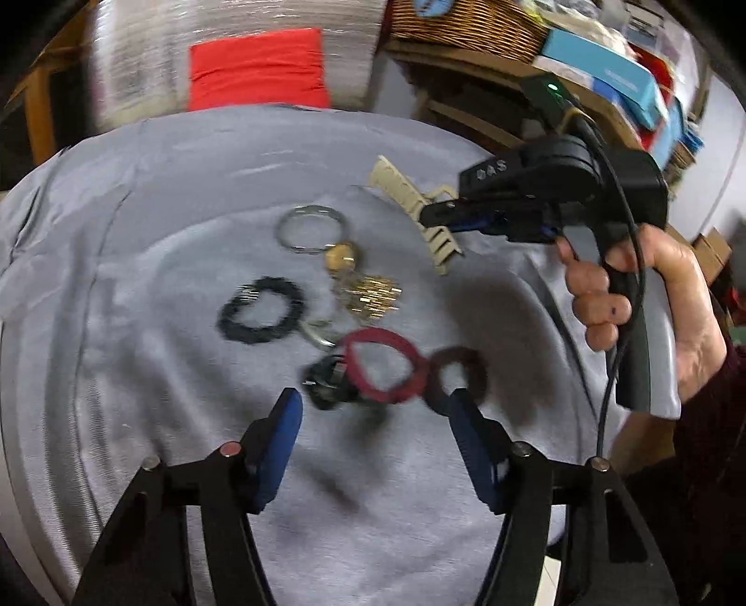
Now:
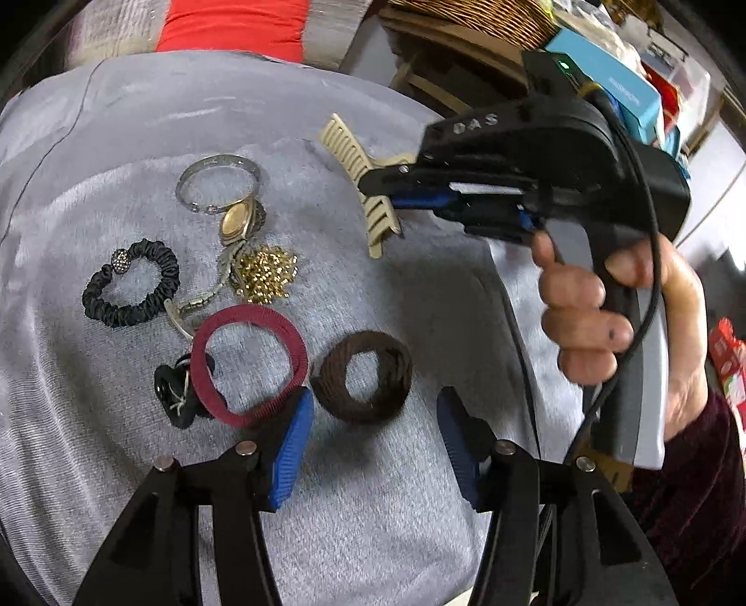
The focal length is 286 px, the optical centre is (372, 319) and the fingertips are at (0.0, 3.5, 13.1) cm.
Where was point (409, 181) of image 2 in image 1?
[456, 213]
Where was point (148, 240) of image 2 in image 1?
[270, 277]
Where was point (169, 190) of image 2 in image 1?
[268, 237]
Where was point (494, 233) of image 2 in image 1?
[531, 240]
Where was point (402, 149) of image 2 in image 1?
[445, 181]
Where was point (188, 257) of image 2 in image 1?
[304, 287]
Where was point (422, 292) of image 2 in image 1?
[487, 300]
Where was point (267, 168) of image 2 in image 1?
[345, 212]
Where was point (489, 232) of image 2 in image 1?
[527, 240]
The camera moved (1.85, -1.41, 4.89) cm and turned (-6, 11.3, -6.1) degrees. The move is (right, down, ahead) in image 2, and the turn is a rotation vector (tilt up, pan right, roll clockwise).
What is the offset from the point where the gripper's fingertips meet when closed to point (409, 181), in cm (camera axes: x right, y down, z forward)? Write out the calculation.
Same point in image 1: (456, 213)
Lens distortion: too large to triangulate
Estimated depth ≈ 12.4 cm
Right of the camera ≈ 1.7 cm
Down from the camera ≈ -6.6 cm
Offset = (right, down, depth) − fingertips = (1.7, -6.6, 12.4) − (0.0, 3.5, 13.1) = (1.7, -10.1, -0.7) cm
Between the fingers? no
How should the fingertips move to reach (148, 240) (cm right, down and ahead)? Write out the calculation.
Same point in image 1: (270, 277)
Lens distortion: too large to triangulate
Estimated depth ≈ 11.1 cm
Right of the camera ≈ -11.7 cm
Down from the camera ≈ -4.1 cm
Offset = (right, down, depth) − fingertips = (-11.7, -4.1, 11.1) − (0.0, 3.5, 13.1) = (-11.7, -7.6, -2.0) cm
Between the fingers? no
